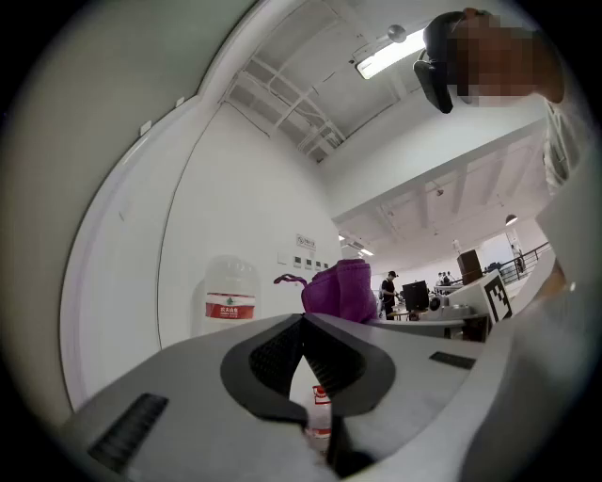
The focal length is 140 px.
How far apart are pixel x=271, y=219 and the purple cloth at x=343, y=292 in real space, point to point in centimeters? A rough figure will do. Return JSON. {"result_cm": 107}
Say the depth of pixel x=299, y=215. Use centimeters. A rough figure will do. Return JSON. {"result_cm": 142}
